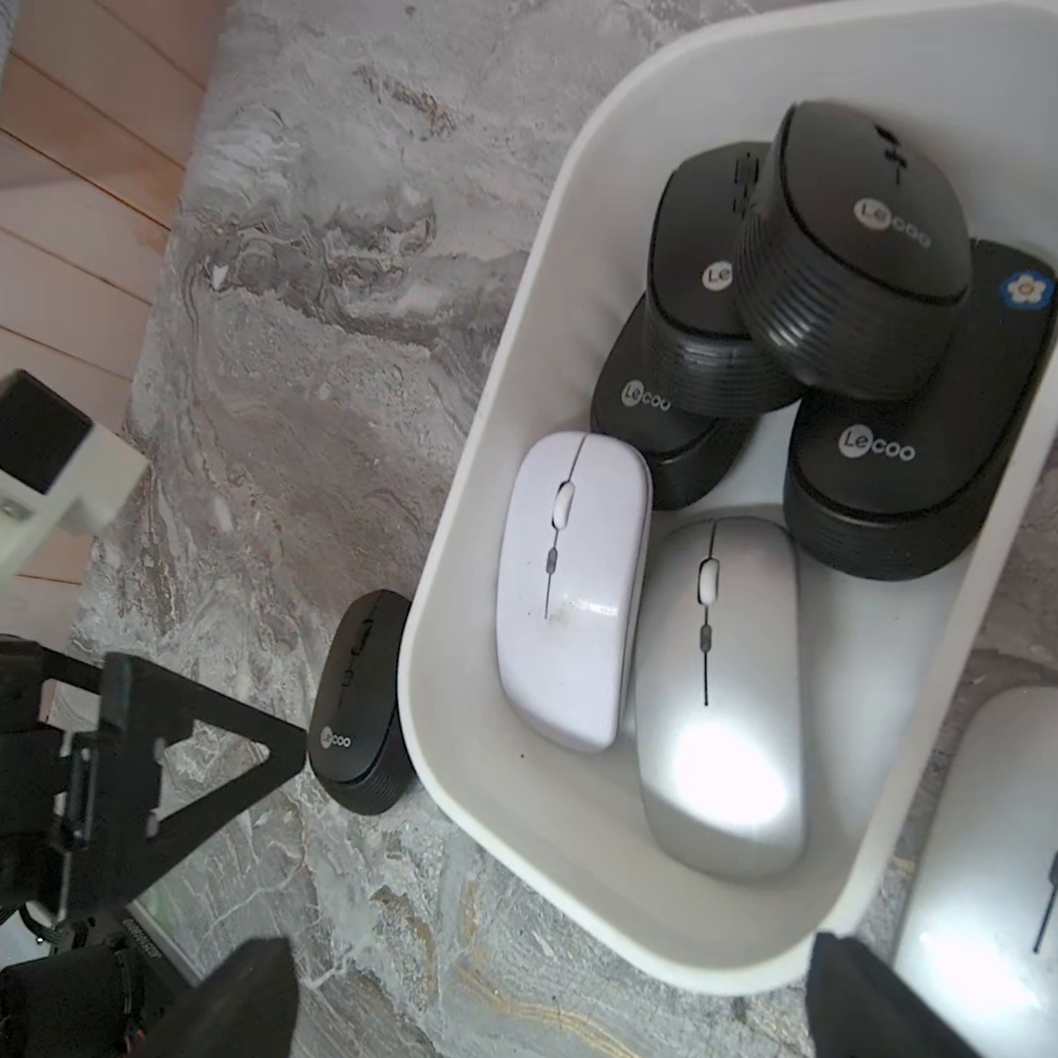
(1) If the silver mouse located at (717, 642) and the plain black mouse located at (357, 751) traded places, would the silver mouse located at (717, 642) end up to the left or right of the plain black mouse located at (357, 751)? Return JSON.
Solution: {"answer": "left"}
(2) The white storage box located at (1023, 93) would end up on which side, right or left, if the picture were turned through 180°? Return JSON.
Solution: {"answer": "left"}
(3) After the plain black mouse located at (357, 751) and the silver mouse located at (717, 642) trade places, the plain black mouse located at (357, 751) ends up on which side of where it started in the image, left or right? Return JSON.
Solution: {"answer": "right"}
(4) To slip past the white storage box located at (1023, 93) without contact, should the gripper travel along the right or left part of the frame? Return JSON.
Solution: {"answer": "left"}
